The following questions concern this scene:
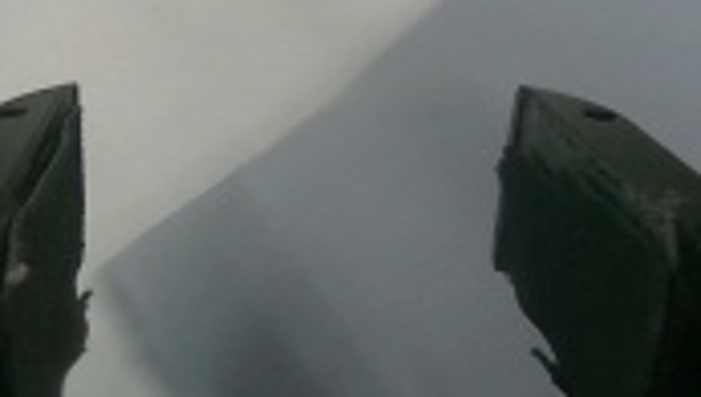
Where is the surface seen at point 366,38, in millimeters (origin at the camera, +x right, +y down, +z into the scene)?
(3, -40, 219)

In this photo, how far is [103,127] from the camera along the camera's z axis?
0.21m

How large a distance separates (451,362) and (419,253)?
0.071ft

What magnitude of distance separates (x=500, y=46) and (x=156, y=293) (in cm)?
9.2

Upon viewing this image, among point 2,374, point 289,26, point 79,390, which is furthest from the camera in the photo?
point 289,26

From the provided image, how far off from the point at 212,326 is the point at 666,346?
116 mm

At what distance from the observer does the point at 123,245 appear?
7.70 inches

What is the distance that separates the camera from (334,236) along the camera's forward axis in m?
0.18

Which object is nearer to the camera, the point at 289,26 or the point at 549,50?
the point at 549,50

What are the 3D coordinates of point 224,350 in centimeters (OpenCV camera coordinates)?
(-2.6, 3.0, 18.0)

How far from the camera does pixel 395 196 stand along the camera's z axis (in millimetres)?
187

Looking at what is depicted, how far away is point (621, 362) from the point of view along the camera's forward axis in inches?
3.29

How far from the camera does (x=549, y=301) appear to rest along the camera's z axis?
0.320ft

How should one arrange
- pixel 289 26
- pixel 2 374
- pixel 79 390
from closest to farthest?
pixel 2 374, pixel 79 390, pixel 289 26

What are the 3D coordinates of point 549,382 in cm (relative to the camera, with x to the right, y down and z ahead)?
(3.6, 3.4, 17.8)

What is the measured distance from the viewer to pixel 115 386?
0.603ft

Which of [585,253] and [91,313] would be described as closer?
[585,253]

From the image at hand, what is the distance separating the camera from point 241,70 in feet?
0.70

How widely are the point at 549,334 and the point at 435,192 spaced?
9.2 cm

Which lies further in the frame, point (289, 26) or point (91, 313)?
point (289, 26)

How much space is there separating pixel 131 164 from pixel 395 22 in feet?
0.24

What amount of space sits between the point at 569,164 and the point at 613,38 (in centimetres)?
11.7

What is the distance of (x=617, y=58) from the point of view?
0.654 feet
